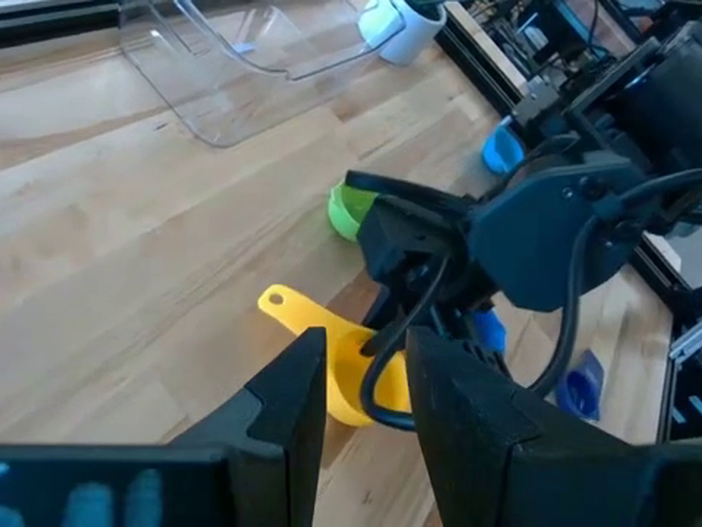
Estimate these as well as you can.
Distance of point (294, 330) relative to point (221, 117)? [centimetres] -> 22.4 cm
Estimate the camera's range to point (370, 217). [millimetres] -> 301 mm
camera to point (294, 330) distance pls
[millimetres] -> 347 mm
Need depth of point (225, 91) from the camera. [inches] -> 18.1 in
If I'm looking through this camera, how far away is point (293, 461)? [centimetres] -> 6.0 cm
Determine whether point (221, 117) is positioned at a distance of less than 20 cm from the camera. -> no
